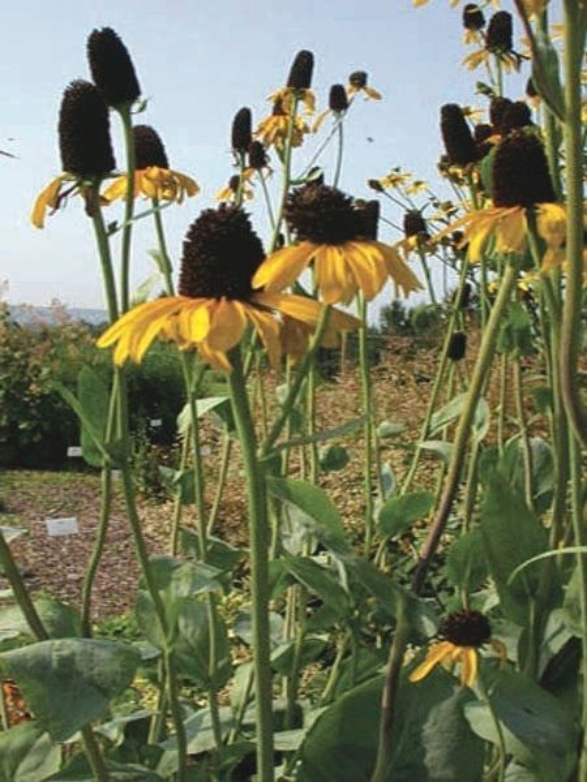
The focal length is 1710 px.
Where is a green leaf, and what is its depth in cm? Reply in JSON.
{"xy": [511, 546], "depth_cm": 88.1}
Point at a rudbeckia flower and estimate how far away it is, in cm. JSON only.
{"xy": [215, 297], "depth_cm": 69.2}
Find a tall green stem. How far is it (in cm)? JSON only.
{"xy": [256, 563], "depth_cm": 68.9}
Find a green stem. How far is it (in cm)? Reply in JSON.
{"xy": [465, 425], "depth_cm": 72.3}
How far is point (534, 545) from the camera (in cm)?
88.2
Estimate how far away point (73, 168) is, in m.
0.81
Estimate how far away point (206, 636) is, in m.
0.93
